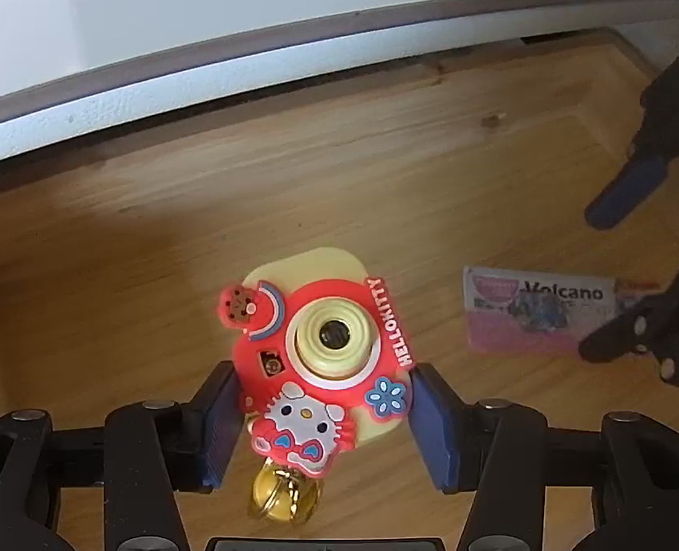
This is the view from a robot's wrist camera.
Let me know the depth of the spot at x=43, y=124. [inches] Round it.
5 in.
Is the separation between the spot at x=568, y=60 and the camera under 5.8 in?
No.
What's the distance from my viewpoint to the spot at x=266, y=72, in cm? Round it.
15 cm.
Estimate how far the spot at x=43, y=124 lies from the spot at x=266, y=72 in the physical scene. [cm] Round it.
6 cm.
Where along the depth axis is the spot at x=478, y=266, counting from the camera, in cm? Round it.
31 cm.
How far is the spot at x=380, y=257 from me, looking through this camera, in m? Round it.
0.30 m.
